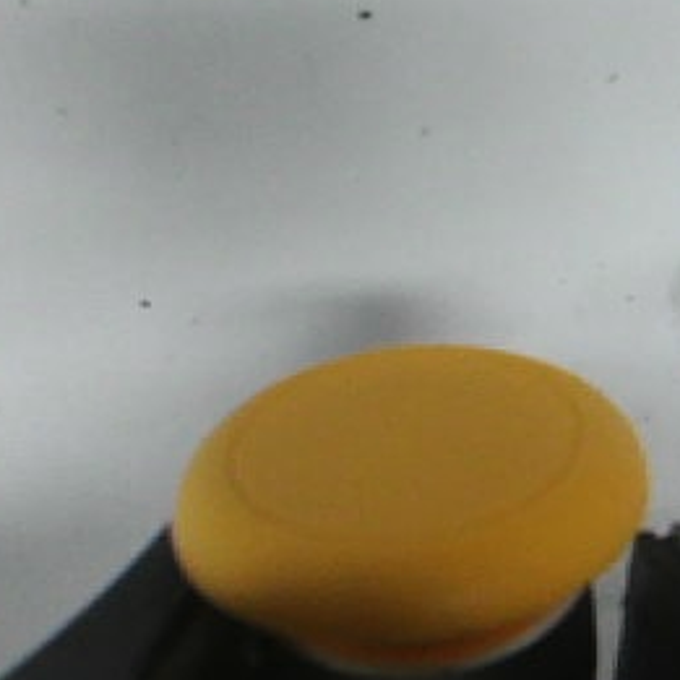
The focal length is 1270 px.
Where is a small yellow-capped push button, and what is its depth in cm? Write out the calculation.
Pixel: (407, 504)
Edge pixels: (178, 506), (644, 506)
Span in pixels = 644 − 178 = 466 px
Real span ≈ 3.7 cm
Distance from the camera = focal length × real span ÷ span in pixels = 1270 × 3.7 ÷ 466 = 10.1 cm
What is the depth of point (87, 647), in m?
0.089
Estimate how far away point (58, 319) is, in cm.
16.0
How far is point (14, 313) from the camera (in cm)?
15.9
